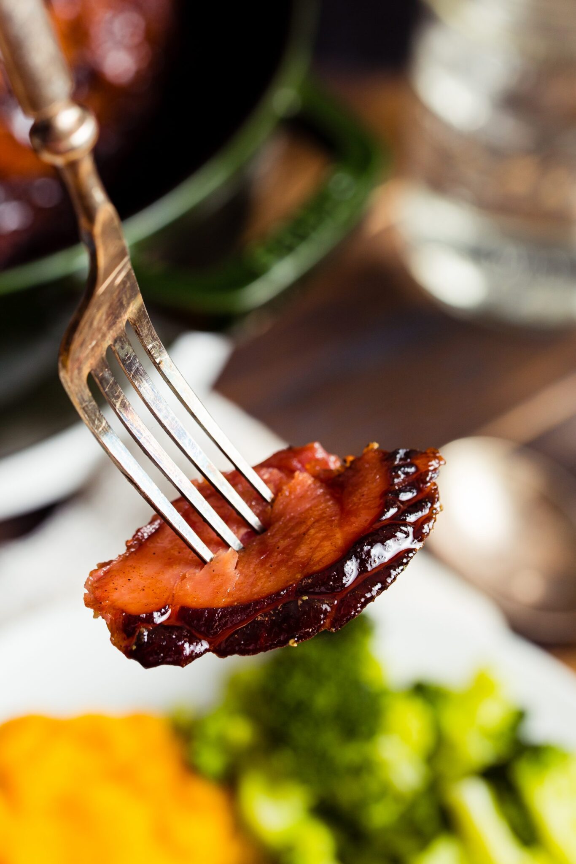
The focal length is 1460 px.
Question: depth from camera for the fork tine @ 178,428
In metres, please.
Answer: It's 0.248 metres away.

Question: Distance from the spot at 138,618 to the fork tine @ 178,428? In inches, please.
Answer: It's about 1.3 inches.

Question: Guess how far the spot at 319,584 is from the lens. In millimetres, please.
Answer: Looks like 235 millimetres.

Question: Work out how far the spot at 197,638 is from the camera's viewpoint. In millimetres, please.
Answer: It's roughly 238 millimetres from the lens.

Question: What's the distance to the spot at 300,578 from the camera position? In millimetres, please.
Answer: 240 millimetres.

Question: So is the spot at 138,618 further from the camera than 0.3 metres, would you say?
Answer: no

